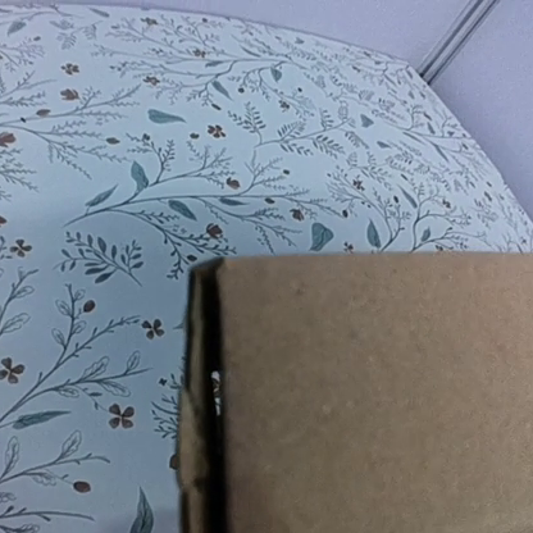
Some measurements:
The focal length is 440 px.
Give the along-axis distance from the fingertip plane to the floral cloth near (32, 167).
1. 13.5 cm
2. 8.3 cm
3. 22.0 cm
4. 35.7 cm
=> 3
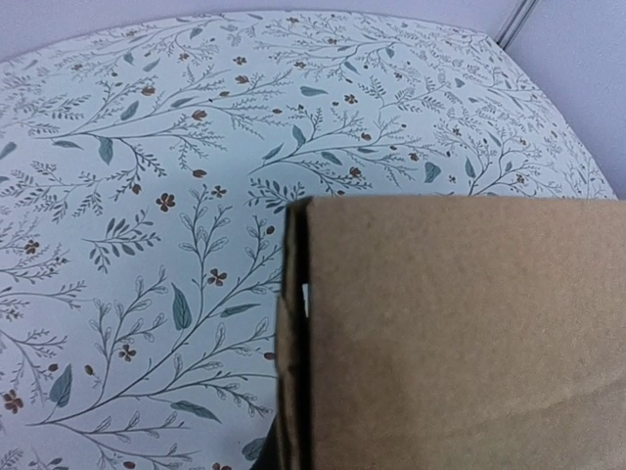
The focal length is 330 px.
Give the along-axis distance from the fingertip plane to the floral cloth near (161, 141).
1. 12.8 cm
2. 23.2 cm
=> 2
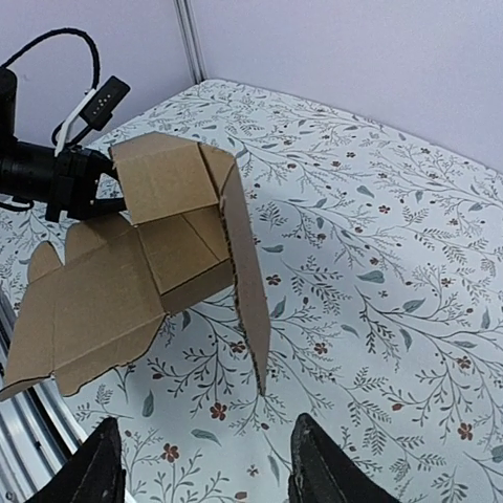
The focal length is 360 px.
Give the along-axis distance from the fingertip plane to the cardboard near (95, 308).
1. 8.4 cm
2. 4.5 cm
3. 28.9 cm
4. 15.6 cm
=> 4
